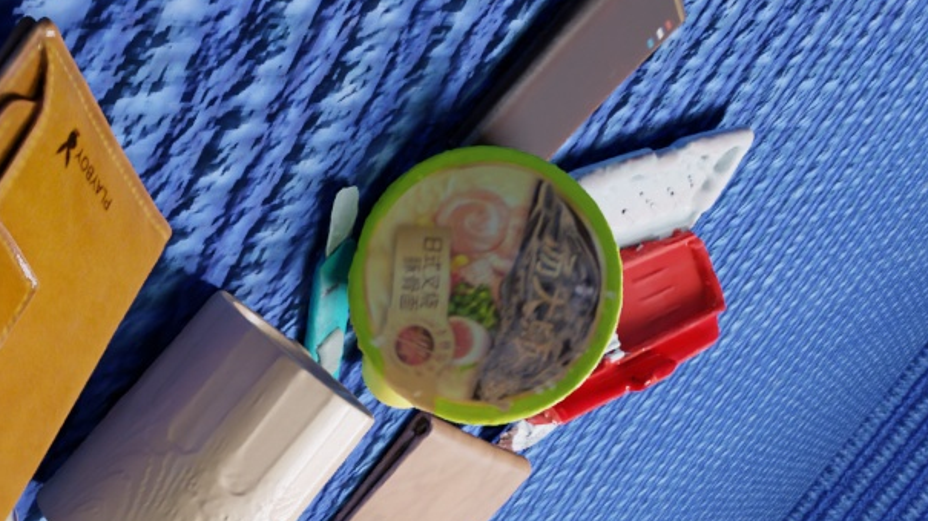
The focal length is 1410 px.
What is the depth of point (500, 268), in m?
0.56
